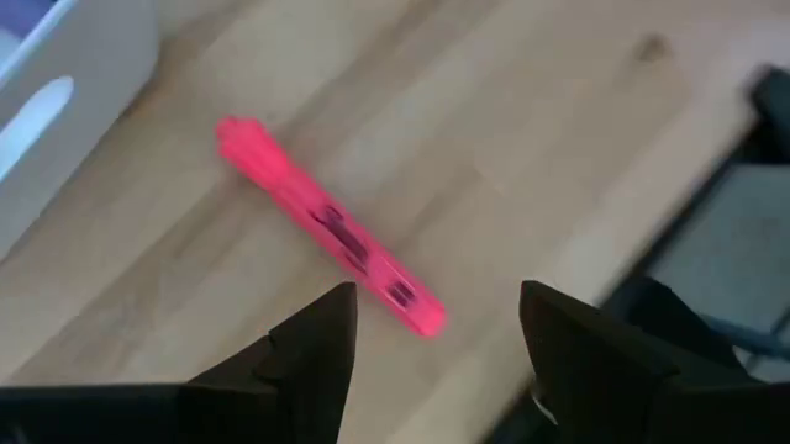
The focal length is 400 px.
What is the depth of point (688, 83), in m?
0.230
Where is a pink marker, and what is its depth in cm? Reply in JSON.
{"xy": [251, 149], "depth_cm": 14.9}
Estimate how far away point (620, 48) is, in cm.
21.1
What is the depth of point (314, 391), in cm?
7.1
